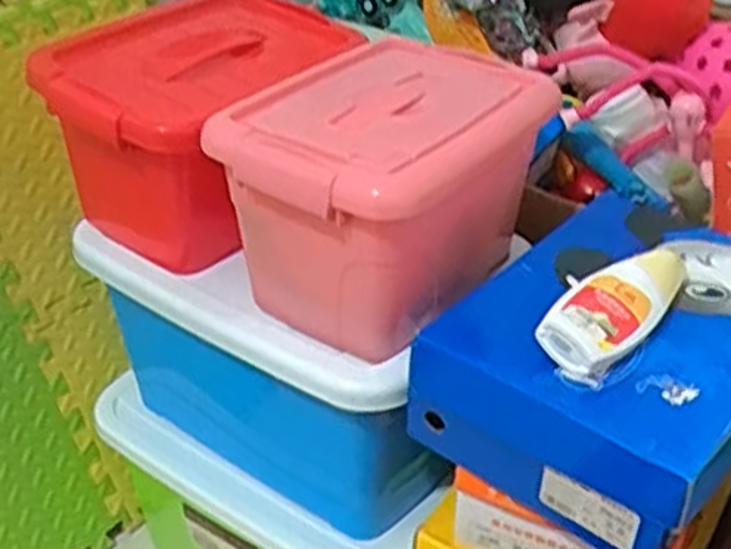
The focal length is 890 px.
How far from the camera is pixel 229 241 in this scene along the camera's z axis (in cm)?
79.8

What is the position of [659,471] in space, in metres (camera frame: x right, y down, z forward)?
(0.178, 0.119, 0.535)

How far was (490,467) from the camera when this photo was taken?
2.138ft

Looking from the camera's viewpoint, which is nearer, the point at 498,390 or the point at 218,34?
the point at 498,390

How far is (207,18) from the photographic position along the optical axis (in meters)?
0.837

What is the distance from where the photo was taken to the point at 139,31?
0.819 meters

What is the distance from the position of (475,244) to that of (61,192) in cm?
48.7

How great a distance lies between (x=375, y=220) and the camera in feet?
1.981

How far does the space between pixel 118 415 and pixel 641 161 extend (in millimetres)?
633

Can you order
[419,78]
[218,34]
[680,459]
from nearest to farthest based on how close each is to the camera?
[680,459], [419,78], [218,34]

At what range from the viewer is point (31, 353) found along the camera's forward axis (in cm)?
100.6

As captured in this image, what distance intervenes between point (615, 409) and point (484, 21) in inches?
20.95

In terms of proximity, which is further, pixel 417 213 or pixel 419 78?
pixel 419 78

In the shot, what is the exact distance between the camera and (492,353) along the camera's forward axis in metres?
0.628

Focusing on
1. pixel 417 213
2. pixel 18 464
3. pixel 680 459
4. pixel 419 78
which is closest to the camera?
pixel 680 459

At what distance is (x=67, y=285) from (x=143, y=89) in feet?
1.118

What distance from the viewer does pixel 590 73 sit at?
94.2cm

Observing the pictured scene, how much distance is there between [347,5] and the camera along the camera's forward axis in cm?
117.4

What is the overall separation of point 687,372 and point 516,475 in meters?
0.139

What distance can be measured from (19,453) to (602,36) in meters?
0.786

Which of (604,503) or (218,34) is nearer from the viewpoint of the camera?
(604,503)

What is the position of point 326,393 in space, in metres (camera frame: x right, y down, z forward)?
(-0.030, 0.093, 0.698)

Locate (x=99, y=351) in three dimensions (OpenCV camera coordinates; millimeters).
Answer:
(-312, 91, 1054)
